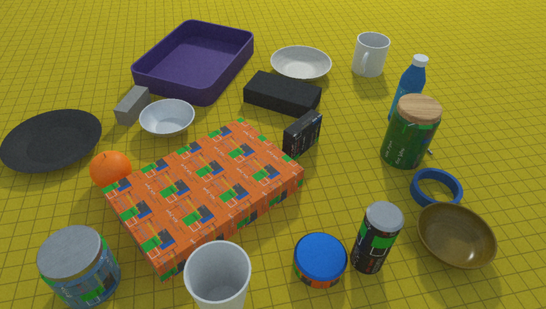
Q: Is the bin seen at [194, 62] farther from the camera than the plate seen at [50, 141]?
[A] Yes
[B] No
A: A
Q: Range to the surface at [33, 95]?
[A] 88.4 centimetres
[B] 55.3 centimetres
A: A
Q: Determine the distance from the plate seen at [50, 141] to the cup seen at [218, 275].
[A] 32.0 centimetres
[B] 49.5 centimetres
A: B
